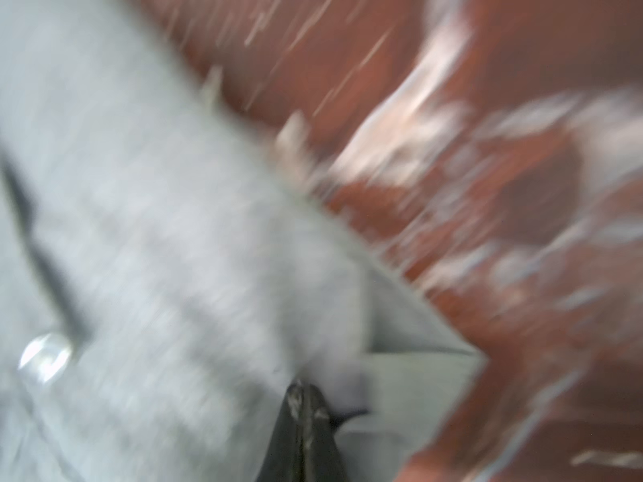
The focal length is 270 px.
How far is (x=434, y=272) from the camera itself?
8.2 centimetres

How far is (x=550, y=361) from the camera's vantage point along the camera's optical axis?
0.08 meters

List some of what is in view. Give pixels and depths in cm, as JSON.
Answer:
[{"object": "grey shirt", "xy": [132, 209], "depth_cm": 8.1}]

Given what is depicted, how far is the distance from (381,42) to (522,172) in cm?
4.7

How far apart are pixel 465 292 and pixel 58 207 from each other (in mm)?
132

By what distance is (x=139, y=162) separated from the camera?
8.0 cm

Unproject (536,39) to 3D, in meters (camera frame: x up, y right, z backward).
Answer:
(0.043, 0.048, -0.066)

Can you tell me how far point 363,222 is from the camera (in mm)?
83

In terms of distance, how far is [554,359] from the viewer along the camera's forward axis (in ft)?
0.26

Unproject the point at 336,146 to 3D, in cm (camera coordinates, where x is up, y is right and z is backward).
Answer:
(2.6, 0.4, -8.1)

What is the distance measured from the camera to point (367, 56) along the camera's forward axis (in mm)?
74

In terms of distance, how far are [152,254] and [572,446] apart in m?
0.13

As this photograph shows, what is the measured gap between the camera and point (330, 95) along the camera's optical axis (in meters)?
0.08

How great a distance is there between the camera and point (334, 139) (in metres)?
0.08

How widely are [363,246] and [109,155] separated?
8.4 cm
